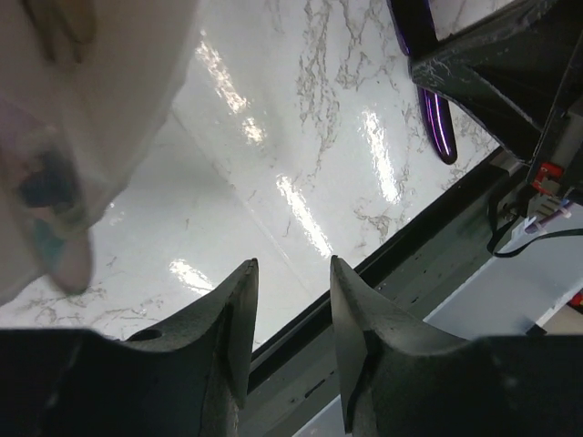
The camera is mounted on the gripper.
What's the camera's distance to the point at (211, 294)?
A: 101 millimeters
B: 196 millimeters
C: 379 millimeters
D: 731 millimeters
Answer: A
What's the depth of the point at (243, 25) in this frame?
A: 64 millimeters
B: 140 millimeters
Answer: B
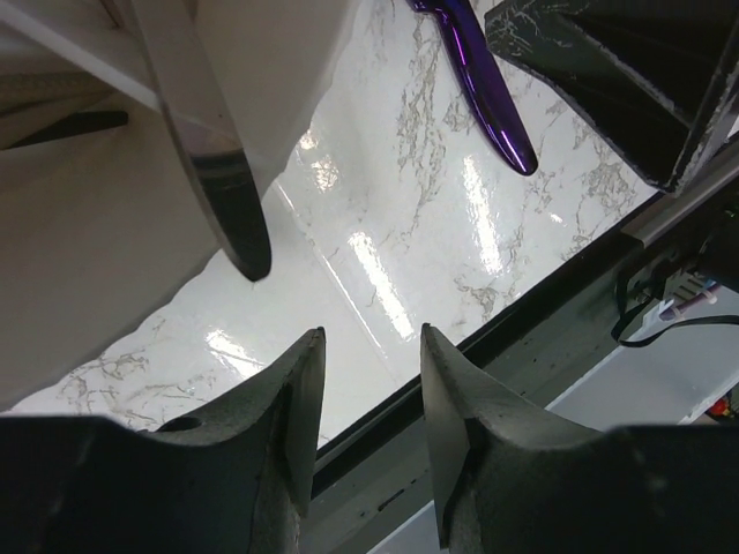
What's the camera's distance to the point at (498, 201)?
A: 401 millimeters
B: 1248 millimeters
C: 227 millimeters
D: 707 millimeters
Answer: C
What's the depth of the point at (538, 270) in this frame?
A: 279 millimeters
B: 138 millimeters
Answer: A
